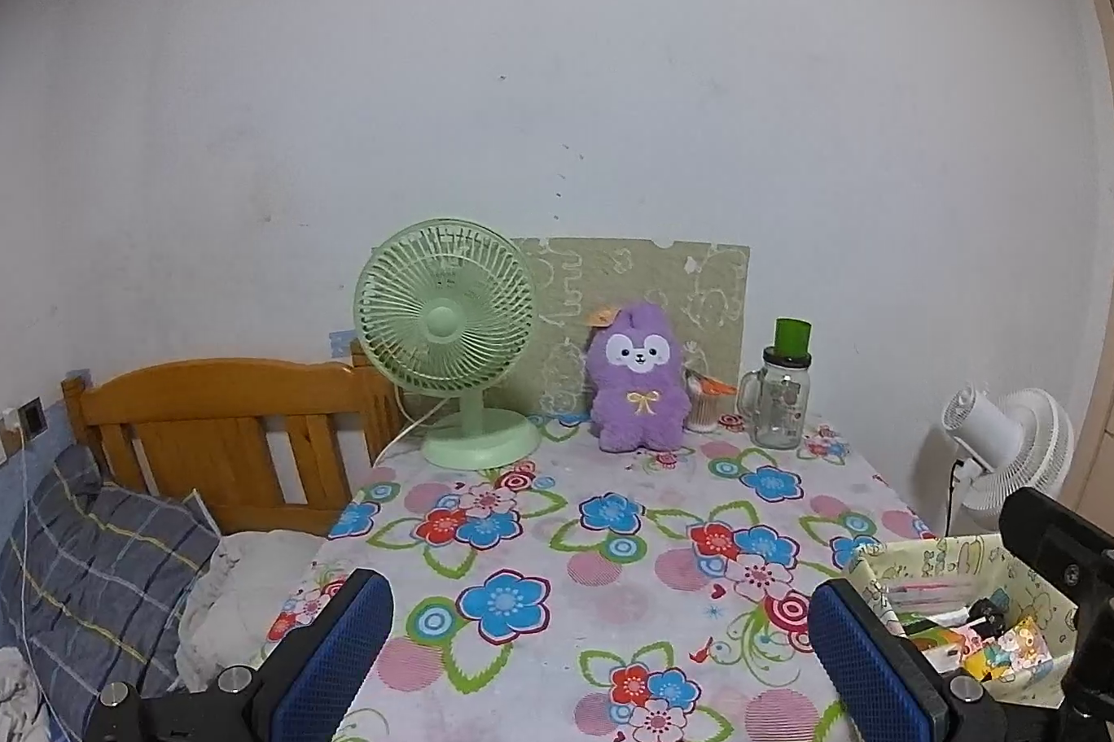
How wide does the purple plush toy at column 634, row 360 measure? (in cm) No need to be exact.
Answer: 13 centimetres
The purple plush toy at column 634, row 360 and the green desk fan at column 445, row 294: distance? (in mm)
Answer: 288 millimetres
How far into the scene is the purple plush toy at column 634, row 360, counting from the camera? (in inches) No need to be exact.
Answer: 27 inches
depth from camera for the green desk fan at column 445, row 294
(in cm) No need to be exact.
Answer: 52 centimetres
